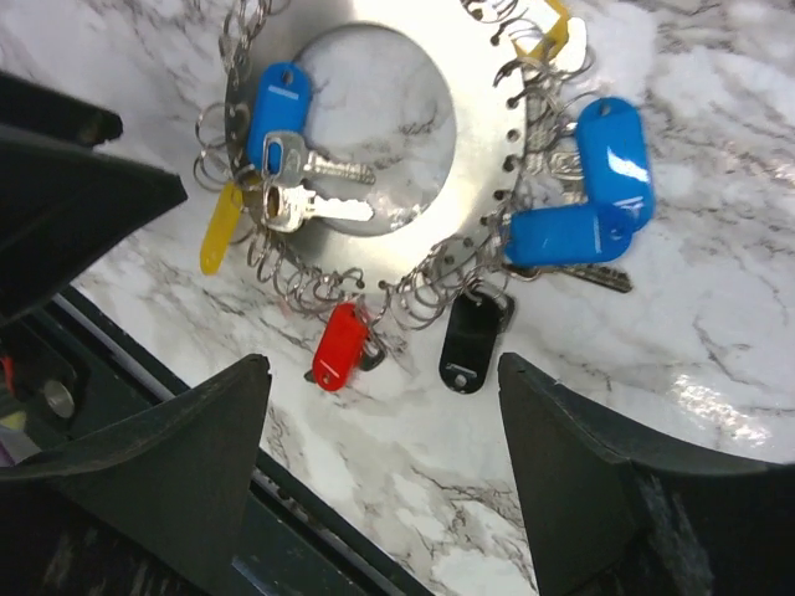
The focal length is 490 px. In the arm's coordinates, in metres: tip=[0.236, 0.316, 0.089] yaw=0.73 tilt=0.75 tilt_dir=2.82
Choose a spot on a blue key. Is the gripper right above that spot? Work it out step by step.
Blue key: at (614, 155)
Spot straight below the gripper: (454, 310)
Error right in the image: about 0.059 m
Error up in the image: about 0.063 m
Image right, in the arm's axes = (cos(yaw), sin(yaw)) = (cos(0.73), sin(0.73)) = (0.745, 0.667)
Image up, in the arm's axes = (-sin(yaw), cos(yaw)) = (-0.667, 0.745)
Move = error right * image right + error up * image up = 0.059 * (0.745, 0.667) + 0.063 * (-0.667, 0.745) = (0.002, 0.086) m
Target = tip + move = (0.236, 0.316) + (0.002, 0.086) = (0.238, 0.402) m
Length of the move = sqrt(0.002^2 + 0.086^2) = 0.086 m
Lined up (within 0.02 m)? 0.086 >= 0.02, so no
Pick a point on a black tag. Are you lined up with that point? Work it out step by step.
Black tag: at (476, 316)
Spot straight below the gripper: (454, 310)
Error right in the image: about 0.010 m
Error up in the image: about -0.001 m
Image right, in the arm's axes = (cos(yaw), sin(yaw)) = (cos(0.73), sin(0.73)) = (0.745, 0.667)
Image up, in the arm's axes = (-sin(yaw), cos(yaw)) = (-0.667, 0.745)
Move = error right * image right + error up * image up = 0.010 * (0.745, 0.667) + (-0.001) * (-0.667, 0.745) = (0.008, 0.006) m
Target = tip + move = (0.236, 0.316) + (0.008, 0.006) = (0.244, 0.322) m
Length of the move = sqrt(0.008^2 + 0.006^2) = 0.010 m
Lined up (within 0.02 m)? 0.010 < 0.02, so yes
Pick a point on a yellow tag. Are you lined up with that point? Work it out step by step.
Yellow tag: at (225, 220)
Spot straight below the gripper: (454, 310)
Error right in the image: about -0.110 m
Error up in the image: about 0.038 m
Image right, in the arm's axes = (cos(yaw), sin(yaw)) = (cos(0.73), sin(0.73)) = (0.745, 0.667)
Image up, in the arm's axes = (-sin(yaw), cos(yaw)) = (-0.667, 0.745)
Move = error right * image right + error up * image up = -0.110 * (0.745, 0.667) + 0.038 * (-0.667, 0.745) = (-0.107, -0.045) m
Target = tip + move = (0.236, 0.316) + (-0.107, -0.045) = (0.129, 0.271) m
Length of the move = sqrt((-0.107)^2 + (-0.045)^2) = 0.116 m
Lined up (within 0.02 m)? 0.116 >= 0.02, so no
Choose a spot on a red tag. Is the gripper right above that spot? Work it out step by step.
Red tag: at (340, 348)
Spot straight below the gripper: (454, 310)
Error right in the image: about -0.056 m
Error up in the image: about -0.024 m
Image right, in the arm's axes = (cos(yaw), sin(yaw)) = (cos(0.73), sin(0.73)) = (0.745, 0.667)
Image up, in the arm's axes = (-sin(yaw), cos(yaw)) = (-0.667, 0.745)
Move = error right * image right + error up * image up = -0.056 * (0.745, 0.667) + (-0.024) * (-0.667, 0.745) = (-0.026, -0.055) m
Target = tip + move = (0.236, 0.316) + (-0.026, -0.055) = (0.210, 0.261) m
Length of the move = sqrt((-0.026)^2 + (-0.055)^2) = 0.061 m
Lined up (within 0.02 m)? 0.061 >= 0.02, so no
